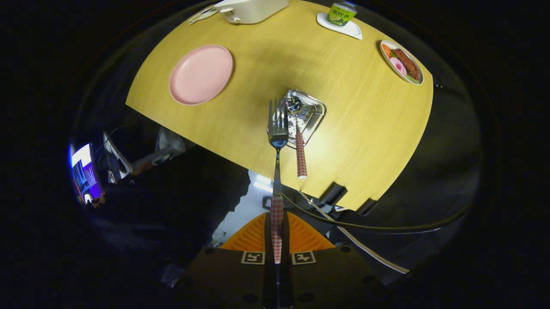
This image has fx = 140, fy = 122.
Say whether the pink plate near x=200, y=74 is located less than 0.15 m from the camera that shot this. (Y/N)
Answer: N
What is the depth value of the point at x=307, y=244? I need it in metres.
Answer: 0.079 m
